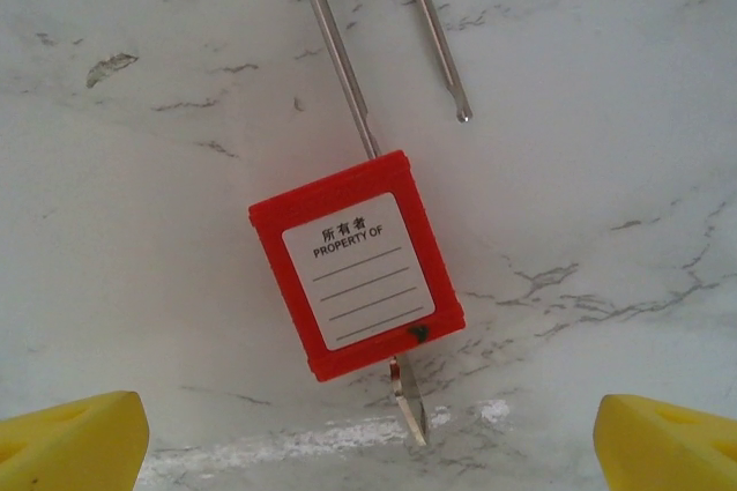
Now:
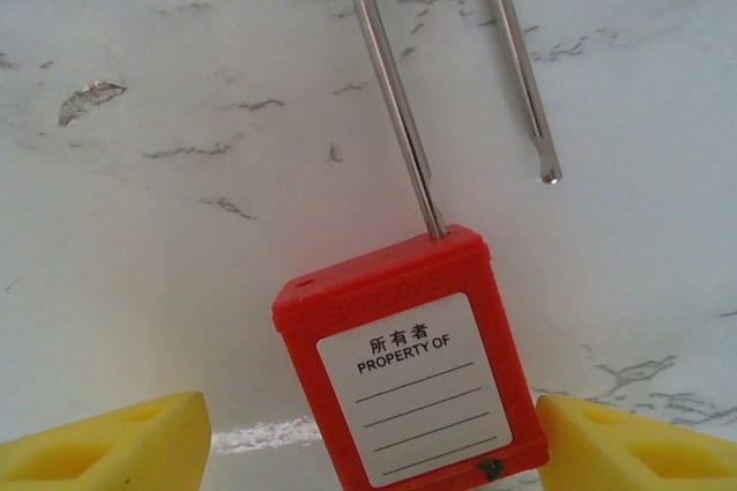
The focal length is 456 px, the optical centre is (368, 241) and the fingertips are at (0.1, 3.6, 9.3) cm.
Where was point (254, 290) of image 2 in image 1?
[237, 213]
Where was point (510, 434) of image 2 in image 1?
[433, 305]
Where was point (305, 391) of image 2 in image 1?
[274, 272]
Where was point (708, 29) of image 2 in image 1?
[579, 3]
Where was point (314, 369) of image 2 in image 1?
[281, 254]
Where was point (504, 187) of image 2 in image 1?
[429, 127]
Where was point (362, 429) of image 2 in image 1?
[319, 302]
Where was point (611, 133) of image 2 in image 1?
[510, 83]
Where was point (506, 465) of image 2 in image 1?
[431, 329]
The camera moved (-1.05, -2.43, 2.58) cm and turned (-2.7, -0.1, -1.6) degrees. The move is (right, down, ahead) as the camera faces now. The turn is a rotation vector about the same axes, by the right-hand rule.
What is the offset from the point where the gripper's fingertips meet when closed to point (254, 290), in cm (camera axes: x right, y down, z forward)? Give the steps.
Match in image 1: (237, 213)
Lens distortion: small
With the camera's turn undone = (237, 213) rotated by (2.7, 0.1, 1.6) degrees = (238, 188)
Shift in y = 188 - 290 = -102 px
Pixels from centre = 188 - 241 = -53 px
Depth = (focal length * move down - pixels from centre * move ahead) / shift = (456 * (-2.43) - (-53) * 2.58) / (-102) = (-1108.08 - (-136.74)) / (-102) = -971.34 / (-102) = 9.5 cm
Right of the camera = (x - centre x) * depth / focal length = (254 - 368) * 9.5 / 456 = -2.4 cm
Down from the camera = (y - centre y) * depth / focal length = (290 - 241) * 9.5 / 456 = 1.0 cm
Offset = (right, down, depth) - fingertips = (-2.4, 1.0, 9.5) - (0.1, 3.6, 9.3) = (-2.5, -2.6, 0.2) cm
Between the fingers? no
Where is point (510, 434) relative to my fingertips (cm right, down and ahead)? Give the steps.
Match in image 1: (433, 305)
Lens distortion: small
With the camera's turn undone = (433, 305) rotated by (2.7, 0.1, 1.6) degrees = (432, 285)
Shift in y = 285 - 434 = -149 px
Pixels from centre = 285 - 241 = 44 px
Depth = (focal length * move down - pixels from centre * move ahead) / shift = (456 * (-2.43) - 44 * 2.58) / (-149) = (-1108.08 - 113.52) / (-149) = -1221.6 / (-149) = 8.2 cm
Right of the camera = (x - centre x) * depth / focal length = (510 - 368) * 8.2 / 456 = 2.6 cm
Down from the camera = (y - centre y) * depth / focal length = (434 - 241) * 8.2 / 456 = 3.5 cm
Offset = (right, down, depth) - fingertips = (2.6, 3.5, 8.2) - (0.1, 3.6, 9.3) = (2.5, -0.1, -1.1) cm
Between the fingers? maybe
